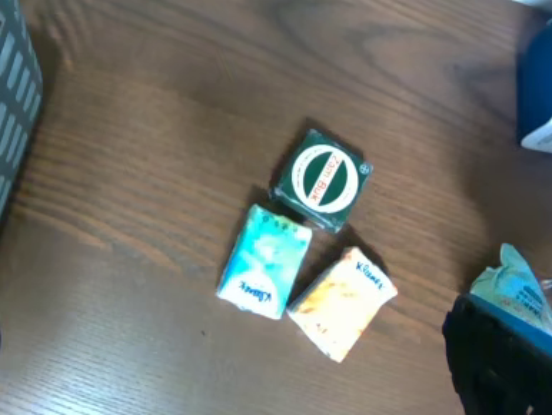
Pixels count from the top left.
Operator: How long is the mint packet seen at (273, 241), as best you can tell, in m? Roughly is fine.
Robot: 0.07 metres
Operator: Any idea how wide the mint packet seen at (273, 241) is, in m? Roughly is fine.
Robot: 0.05 metres
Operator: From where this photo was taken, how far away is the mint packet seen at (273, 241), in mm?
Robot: 358 millimetres
